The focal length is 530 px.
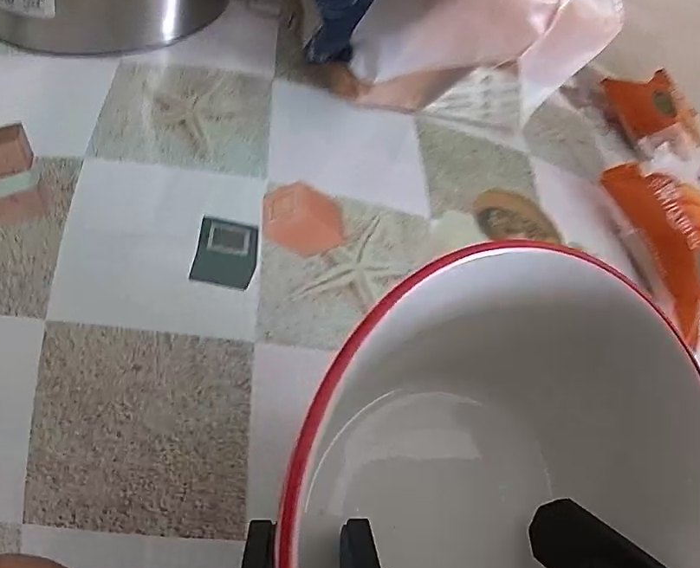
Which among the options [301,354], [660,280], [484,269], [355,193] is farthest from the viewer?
[660,280]

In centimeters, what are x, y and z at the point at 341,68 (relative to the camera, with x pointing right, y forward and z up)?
(-0.2, 21.6, 9.3)

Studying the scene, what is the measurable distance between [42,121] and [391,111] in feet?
0.478

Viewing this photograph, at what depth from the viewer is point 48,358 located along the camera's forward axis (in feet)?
0.450

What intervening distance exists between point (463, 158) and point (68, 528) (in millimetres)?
215

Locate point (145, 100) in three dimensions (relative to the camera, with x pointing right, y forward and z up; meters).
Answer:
(-0.077, 0.190, 0.075)

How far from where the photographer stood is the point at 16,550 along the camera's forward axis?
4.36 inches

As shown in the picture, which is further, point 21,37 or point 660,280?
point 660,280

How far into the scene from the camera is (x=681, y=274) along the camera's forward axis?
9.41 inches

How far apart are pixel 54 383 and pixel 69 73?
0.427 feet

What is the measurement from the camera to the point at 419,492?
0.435 feet

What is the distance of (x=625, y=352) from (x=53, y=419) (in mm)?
155

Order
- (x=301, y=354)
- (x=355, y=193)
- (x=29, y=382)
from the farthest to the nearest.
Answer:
(x=355, y=193)
(x=301, y=354)
(x=29, y=382)

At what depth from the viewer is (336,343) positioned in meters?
0.174

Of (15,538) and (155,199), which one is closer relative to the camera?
(15,538)

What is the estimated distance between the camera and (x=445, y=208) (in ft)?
0.719

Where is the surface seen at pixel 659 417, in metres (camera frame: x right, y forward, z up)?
(0.080, 0.116, -0.030)

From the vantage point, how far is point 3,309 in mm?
138

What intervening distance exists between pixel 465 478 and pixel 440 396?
0.079 ft

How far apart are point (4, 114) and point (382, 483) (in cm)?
18.8

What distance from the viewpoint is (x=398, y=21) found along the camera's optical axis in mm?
173

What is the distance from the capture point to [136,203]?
6.63 inches

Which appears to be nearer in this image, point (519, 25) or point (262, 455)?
point (262, 455)
